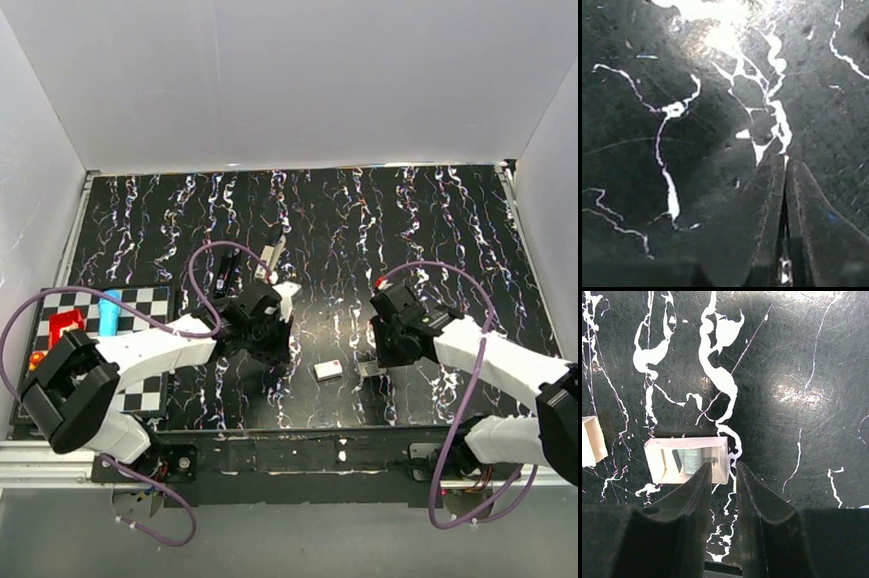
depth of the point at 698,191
0.188 metres.

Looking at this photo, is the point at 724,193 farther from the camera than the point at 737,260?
Yes.

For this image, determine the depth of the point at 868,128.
0.196 metres.

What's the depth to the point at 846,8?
0.177 metres.

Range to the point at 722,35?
0.170 metres.

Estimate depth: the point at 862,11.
0.178 metres.

